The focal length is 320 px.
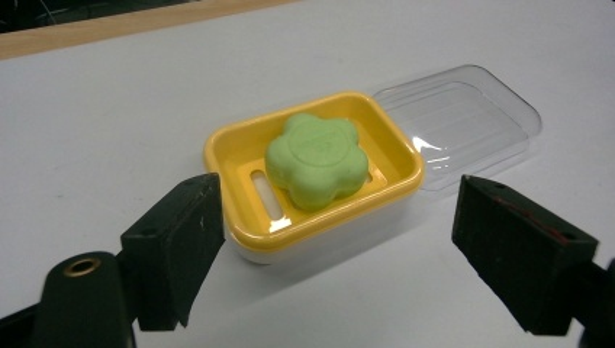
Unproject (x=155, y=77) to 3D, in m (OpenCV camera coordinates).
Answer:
(-0.181, -0.115, 0.373)

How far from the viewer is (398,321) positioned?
24.5cm

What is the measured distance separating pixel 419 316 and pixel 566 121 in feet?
1.057

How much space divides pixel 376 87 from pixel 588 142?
0.256 m

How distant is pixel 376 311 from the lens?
0.247 metres

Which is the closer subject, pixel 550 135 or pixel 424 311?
pixel 424 311

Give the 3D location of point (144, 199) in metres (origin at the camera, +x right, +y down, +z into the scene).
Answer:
(-0.150, 0.023, 0.288)

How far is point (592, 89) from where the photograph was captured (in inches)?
16.47

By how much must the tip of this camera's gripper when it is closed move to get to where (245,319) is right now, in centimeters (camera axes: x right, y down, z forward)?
(-5.5, 10.0, 11.9)

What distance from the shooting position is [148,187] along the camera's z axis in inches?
11.62

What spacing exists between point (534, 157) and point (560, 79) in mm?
162

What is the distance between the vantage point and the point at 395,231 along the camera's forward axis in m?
0.287

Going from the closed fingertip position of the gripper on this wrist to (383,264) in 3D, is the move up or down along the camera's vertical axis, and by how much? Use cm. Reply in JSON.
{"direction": "down", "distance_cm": 7.0}

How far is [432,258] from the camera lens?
277 millimetres

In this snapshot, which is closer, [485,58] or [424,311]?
[424,311]

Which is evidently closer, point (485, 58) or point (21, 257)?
point (21, 257)

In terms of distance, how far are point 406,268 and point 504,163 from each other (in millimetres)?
179

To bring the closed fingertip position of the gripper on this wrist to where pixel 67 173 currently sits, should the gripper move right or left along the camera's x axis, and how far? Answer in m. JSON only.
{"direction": "left", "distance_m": 0.235}

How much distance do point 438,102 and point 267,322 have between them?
0.323m

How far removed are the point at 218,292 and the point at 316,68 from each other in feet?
0.966

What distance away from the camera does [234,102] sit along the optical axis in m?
0.370

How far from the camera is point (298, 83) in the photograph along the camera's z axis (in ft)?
1.296

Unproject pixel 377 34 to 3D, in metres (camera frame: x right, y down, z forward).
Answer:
(0.101, -0.203, 0.454)

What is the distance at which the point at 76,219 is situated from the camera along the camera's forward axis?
0.270 metres

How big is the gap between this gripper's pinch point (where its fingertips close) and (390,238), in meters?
0.188
